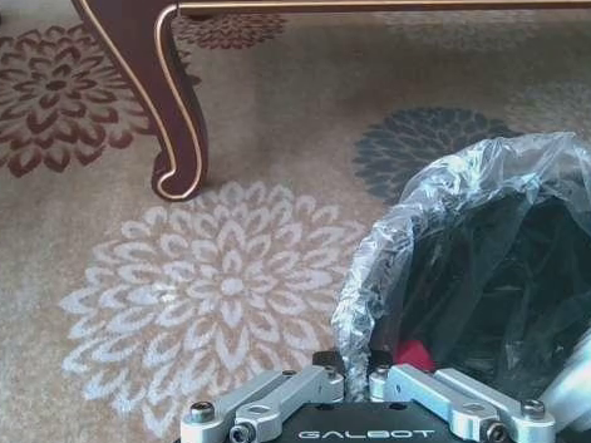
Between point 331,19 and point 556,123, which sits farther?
point 331,19

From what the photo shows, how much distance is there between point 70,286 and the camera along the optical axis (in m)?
0.718

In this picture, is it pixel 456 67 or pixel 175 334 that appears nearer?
pixel 175 334

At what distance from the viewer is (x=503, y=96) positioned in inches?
42.73

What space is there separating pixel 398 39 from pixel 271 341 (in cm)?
93.0

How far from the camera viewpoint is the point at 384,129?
99.1 cm

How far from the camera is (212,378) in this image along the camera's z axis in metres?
0.614

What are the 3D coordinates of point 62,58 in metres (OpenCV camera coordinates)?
(-0.536, -0.374, 1.184)

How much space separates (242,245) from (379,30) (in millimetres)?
814

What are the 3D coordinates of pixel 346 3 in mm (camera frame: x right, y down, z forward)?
(66, -277, 637)

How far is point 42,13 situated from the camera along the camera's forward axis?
1352 mm

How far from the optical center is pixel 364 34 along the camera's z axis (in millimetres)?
1293

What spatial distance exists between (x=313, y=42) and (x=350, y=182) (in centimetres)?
53.7

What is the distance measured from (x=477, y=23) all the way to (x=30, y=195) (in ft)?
3.860

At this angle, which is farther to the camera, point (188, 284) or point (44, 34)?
point (44, 34)

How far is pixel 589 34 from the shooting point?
1313 millimetres

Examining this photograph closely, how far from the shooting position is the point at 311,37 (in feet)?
4.192
